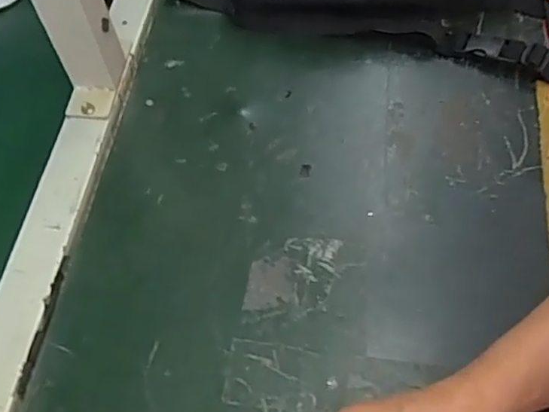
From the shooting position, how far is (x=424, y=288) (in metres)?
0.430

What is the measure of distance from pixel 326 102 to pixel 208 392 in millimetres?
272

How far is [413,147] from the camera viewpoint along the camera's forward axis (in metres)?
0.497

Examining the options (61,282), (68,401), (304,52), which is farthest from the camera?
(304,52)

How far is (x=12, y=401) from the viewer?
405mm

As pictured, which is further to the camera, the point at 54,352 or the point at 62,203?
the point at 62,203

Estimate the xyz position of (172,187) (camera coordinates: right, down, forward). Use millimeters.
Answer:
(-85, -15, 497)

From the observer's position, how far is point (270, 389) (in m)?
0.402

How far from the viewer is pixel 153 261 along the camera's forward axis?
1.513 feet

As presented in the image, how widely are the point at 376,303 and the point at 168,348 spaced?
0.154m

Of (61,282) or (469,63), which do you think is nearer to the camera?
(61,282)

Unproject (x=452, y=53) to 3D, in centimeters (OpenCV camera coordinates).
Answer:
(16.8, -14.3, 54.1)

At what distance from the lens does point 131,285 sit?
0.450m

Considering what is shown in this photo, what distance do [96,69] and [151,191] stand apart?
0.125 metres

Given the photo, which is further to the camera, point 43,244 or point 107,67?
point 107,67

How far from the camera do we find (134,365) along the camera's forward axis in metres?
0.416

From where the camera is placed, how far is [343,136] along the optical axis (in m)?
0.510

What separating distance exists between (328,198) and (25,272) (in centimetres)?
24.1

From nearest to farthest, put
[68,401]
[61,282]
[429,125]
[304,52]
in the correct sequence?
[68,401] < [61,282] < [429,125] < [304,52]

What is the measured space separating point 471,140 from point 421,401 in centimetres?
25.0

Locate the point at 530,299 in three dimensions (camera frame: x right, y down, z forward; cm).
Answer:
(18.5, 6.7, 41.4)

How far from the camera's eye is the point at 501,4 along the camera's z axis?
1.855 feet

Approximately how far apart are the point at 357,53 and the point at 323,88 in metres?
0.056
